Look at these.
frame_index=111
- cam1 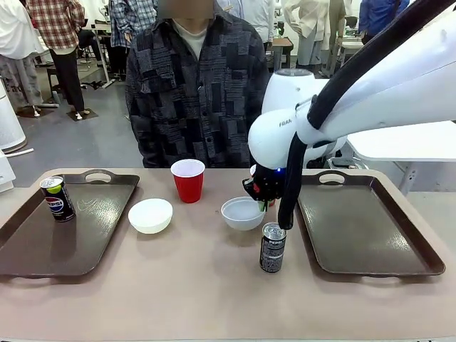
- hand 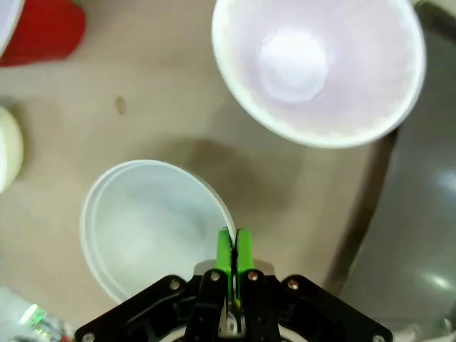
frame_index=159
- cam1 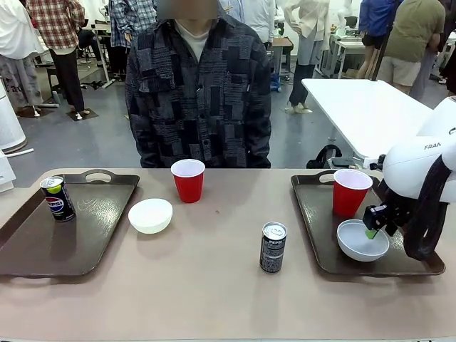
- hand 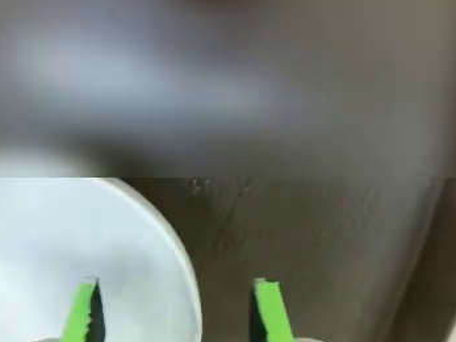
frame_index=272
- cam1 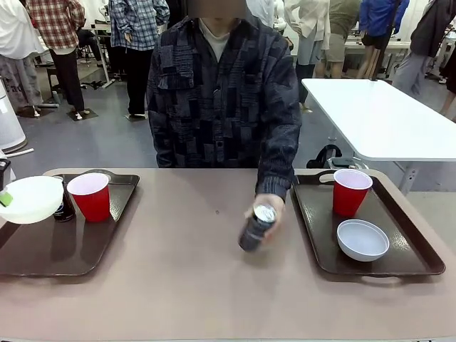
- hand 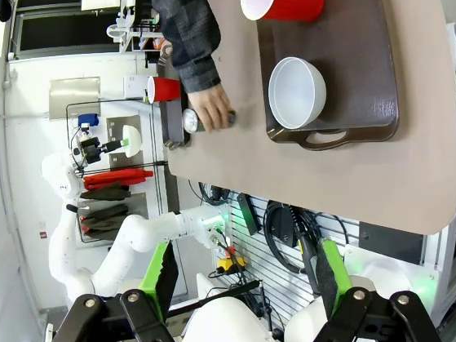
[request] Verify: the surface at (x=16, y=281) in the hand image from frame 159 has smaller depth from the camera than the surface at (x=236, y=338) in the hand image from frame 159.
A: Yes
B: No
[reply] A
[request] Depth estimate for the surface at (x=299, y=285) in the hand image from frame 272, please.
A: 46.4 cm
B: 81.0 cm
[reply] B
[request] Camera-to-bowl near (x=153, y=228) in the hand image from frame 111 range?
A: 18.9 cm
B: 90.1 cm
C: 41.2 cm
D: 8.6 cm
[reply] A
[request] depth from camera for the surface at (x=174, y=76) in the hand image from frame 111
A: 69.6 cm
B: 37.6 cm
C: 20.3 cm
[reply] C
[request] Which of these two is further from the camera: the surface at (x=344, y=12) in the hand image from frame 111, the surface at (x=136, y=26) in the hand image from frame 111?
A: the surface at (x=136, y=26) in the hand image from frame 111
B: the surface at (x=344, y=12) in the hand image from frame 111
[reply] A
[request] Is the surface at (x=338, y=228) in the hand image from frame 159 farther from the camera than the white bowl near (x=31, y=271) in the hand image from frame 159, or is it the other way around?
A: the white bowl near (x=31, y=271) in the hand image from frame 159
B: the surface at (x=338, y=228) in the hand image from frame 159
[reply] B
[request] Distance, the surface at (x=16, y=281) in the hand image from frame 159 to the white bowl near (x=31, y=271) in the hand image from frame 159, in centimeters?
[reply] 0.8 cm
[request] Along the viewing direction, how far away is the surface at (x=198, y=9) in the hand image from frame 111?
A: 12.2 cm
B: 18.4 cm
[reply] B
